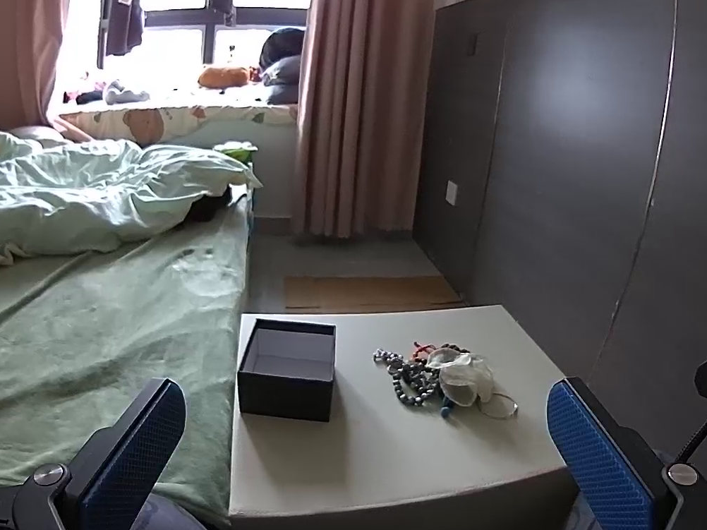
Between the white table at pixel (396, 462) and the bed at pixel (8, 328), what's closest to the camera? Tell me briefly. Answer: The white table, I think.
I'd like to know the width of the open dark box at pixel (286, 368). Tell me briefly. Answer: 10.8 centimeters, roughly.
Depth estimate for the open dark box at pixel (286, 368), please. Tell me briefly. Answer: I'd say 46.8 centimeters.
